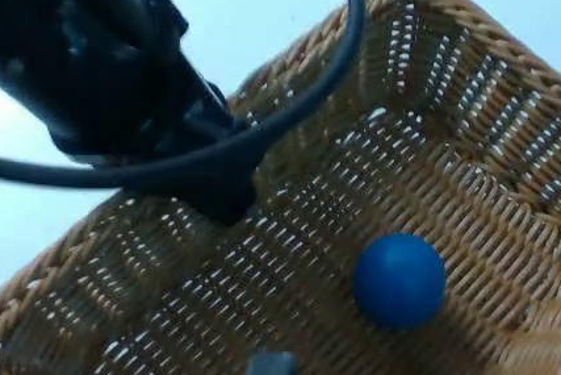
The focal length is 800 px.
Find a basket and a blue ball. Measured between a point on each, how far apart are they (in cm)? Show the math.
Basket: at (104, 362), depth ≈ 41.8 cm
Blue ball: at (400, 274), depth ≈ 40.6 cm
Offset across the image ≈ 15.9 cm
Depth offset = 41.8 − 40.6 = 1.2 cm
Total distance = √(offset across the image² + depth offset²) = √(15.9² + 1.2²) = 15.9 cm
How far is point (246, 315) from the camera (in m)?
0.434
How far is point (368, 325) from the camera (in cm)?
43.4
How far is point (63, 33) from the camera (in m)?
0.271
